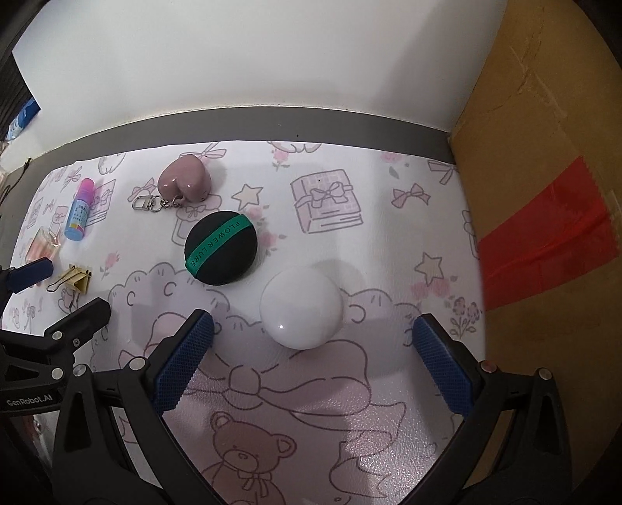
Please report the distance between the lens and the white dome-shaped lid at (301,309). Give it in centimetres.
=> about 9.6 centimetres
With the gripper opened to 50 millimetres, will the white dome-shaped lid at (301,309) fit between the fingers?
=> yes
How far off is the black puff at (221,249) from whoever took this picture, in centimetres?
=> about 12.0 centimetres
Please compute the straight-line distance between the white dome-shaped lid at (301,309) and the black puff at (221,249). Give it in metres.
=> about 0.055 metres
